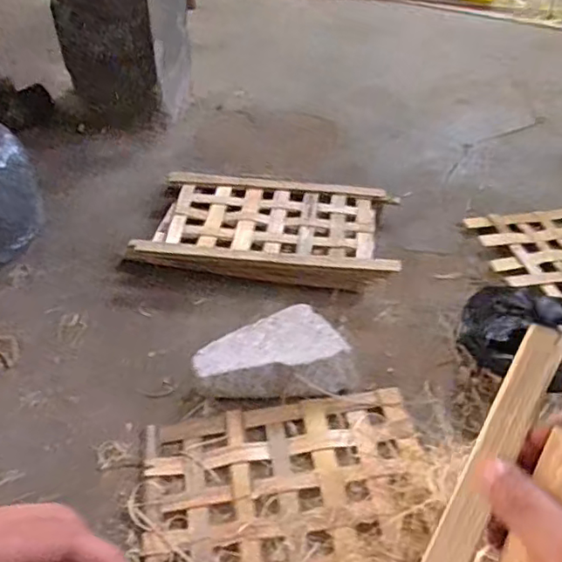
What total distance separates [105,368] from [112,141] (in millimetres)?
575

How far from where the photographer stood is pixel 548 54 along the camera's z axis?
1.446 metres

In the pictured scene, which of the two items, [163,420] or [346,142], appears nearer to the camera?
[163,420]

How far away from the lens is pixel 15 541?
25.1 centimetres

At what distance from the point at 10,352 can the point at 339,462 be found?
0.510 m

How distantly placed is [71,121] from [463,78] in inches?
38.42

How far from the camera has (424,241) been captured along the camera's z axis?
41.50 inches

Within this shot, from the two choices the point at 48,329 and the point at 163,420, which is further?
the point at 48,329

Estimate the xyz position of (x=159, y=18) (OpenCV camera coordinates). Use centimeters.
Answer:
(-23.7, -51.1, 112.6)

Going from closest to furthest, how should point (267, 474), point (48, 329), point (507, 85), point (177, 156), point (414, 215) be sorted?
point (267, 474) → point (48, 329) → point (414, 215) → point (177, 156) → point (507, 85)

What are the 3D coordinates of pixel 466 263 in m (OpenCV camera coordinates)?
(0.321, -0.031, 1.000)

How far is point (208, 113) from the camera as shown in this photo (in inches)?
51.98

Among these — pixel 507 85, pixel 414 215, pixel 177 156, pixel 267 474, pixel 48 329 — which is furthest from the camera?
pixel 507 85

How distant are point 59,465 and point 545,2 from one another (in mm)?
1908

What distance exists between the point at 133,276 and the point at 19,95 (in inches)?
26.64

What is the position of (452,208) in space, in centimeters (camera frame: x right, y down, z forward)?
(33.2, -14.1, 111.7)

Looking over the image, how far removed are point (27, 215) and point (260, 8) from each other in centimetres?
143.1

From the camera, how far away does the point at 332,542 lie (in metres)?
0.659

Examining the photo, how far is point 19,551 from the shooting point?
25.0 centimetres

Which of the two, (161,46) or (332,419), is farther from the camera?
(161,46)

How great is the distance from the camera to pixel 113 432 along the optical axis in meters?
0.759

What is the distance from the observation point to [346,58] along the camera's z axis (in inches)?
61.20

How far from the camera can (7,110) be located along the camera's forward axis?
1.342 meters
